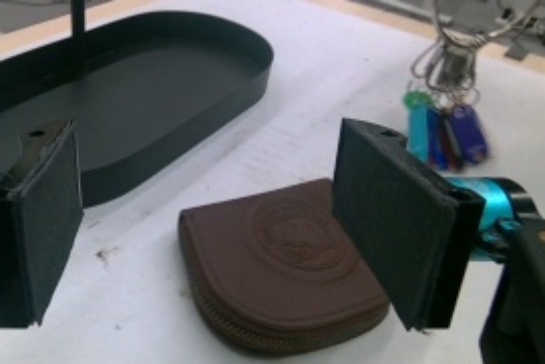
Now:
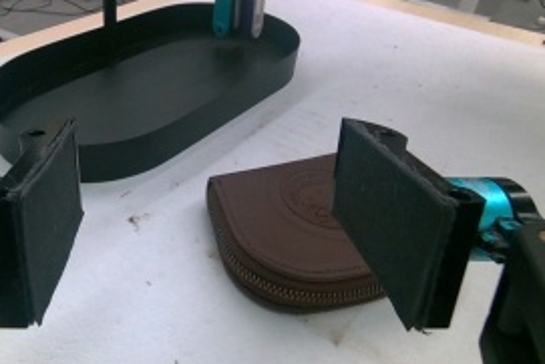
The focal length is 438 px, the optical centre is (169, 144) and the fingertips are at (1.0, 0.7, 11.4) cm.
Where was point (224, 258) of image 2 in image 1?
[196, 299]
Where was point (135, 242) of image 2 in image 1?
[104, 280]
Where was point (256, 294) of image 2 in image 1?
[229, 339]
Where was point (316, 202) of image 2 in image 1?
[290, 238]
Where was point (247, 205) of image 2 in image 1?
[220, 241]
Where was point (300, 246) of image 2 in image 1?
[274, 290]
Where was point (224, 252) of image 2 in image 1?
[196, 293]
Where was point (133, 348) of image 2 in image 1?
out of view
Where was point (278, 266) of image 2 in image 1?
[250, 314]
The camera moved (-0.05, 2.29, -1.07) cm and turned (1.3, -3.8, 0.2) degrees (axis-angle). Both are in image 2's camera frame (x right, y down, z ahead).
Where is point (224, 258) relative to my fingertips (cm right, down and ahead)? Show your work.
Match in image 1: (196, 299)
Lens distortion: small
Without the rotation = (196, 299) rotated by (-1.3, 3.8, -0.2) degrees = (226, 311)
Shift in y = 311 - 258 = 53 px
Pixels from centre = 311 - 144 = 167 px
Depth = (focal length * move down - pixels from centre * move ahead) / shift = (438 * 2.29 - 167 * (-1.07)) / 53 = (1003.02 - (-178.69)) / 53 = 1181.71 / 53 = 22.3 cm
Right of the camera = (x - centre x) * depth / focal length = (224 - 169) * 22.3 / 438 = 2.8 cm
Down from the camera = (y - centre y) * depth / focal length = (258 - 144) * 22.3 / 438 = 5.8 cm
Offset = (right, down, depth) - fingertips = (2.8, 5.8, 22.3) - (1.0, 0.7, 11.4) = (1.8, 5.1, 10.9) cm
Is that point where the fingertips would close? no
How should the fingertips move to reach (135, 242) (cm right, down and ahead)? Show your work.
Match in image 1: (104, 280)
Lens distortion: small
Without the rotation = (104, 280) rotated by (-1.3, 3.8, -0.2) degrees = (134, 290)
Shift in y = 290 - 242 = 48 px
Pixels from centre = 290 - 144 = 146 px
Depth = (focal length * move down - pixels from centre * move ahead) / shift = (438 * 2.29 - 146 * (-1.07)) / 48 = (1003.02 - (-156.22)) / 48 = 1159.24 / 48 = 24.2 cm
Right of the camera = (x - centre x) * depth / focal length = (135 - 169) * 24.2 / 438 = -1.9 cm
Down from the camera = (y - centre y) * depth / focal length = (242 - 144) * 24.2 / 438 = 5.4 cm
Offset = (right, down, depth) - fingertips = (-1.9, 5.4, 24.2) - (1.0, 0.7, 11.4) = (-2.9, 4.7, 12.8) cm
Is that point where the fingertips would close? no
